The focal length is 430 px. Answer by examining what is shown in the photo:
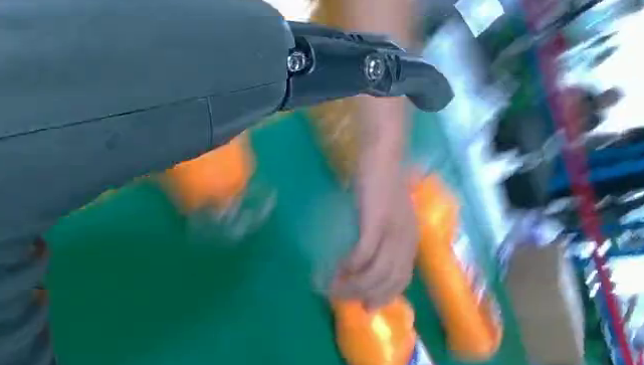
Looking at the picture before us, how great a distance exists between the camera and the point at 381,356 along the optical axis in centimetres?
36.8

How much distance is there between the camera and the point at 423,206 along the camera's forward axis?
1.704ft

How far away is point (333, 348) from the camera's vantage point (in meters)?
0.40

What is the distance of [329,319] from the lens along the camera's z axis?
40.1 centimetres

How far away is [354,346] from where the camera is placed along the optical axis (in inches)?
14.72
